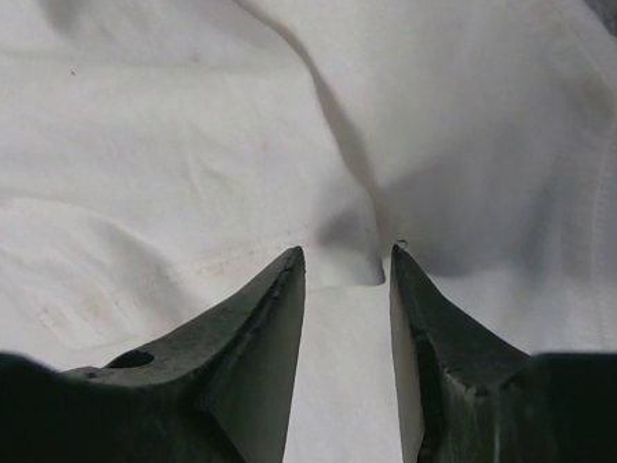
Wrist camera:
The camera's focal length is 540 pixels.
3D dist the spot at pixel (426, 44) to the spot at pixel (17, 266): 211 mm
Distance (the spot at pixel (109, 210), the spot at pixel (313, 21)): 103 mm
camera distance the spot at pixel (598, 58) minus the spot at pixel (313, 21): -27 mm
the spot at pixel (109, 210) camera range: 192 mm
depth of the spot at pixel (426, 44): 119 mm
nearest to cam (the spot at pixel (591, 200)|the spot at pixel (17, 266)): The spot at pixel (591, 200)
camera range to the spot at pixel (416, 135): 133 mm
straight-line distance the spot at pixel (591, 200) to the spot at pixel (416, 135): 45 mm
